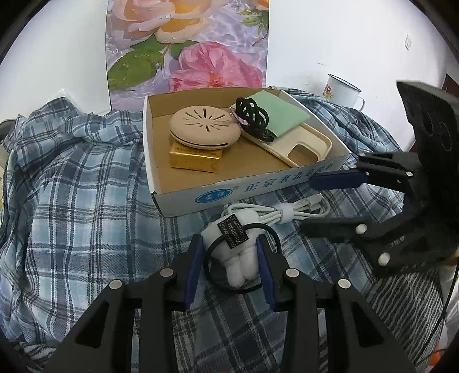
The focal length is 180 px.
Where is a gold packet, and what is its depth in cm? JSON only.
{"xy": [195, 158], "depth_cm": 17.1}
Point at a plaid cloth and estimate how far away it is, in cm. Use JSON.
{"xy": [86, 207], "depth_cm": 14.2}
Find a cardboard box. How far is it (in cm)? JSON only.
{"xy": [252, 189], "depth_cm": 15.7}
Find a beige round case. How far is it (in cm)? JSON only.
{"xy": [205, 126], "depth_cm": 17.8}
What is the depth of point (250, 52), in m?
0.249
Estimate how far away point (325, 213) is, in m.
0.159
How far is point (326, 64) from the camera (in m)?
0.373
